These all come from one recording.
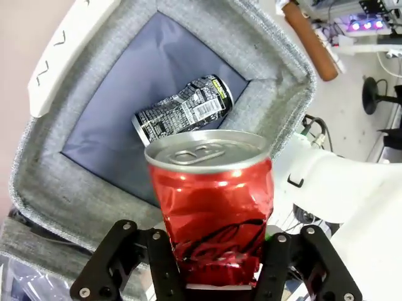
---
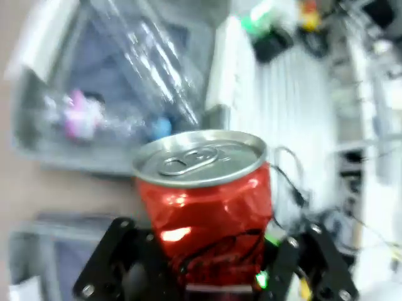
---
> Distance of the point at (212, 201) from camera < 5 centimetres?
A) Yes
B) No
B)
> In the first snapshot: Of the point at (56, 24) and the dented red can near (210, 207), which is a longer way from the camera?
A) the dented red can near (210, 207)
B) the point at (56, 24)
B)
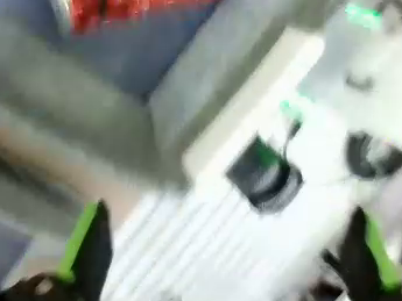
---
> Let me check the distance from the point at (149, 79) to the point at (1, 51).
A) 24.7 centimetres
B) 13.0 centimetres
B)
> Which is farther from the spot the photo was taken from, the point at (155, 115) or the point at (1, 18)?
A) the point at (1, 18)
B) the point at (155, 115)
B)
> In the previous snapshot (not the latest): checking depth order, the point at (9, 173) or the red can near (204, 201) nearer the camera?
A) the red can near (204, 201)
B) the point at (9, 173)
A)
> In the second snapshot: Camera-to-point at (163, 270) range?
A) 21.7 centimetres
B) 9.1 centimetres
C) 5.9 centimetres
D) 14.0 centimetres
B)
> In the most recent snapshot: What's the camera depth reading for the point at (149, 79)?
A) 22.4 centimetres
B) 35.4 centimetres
B)
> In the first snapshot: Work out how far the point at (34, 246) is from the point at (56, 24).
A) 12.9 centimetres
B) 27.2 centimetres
B)
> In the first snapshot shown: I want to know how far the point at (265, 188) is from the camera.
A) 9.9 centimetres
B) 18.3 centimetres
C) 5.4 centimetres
A)
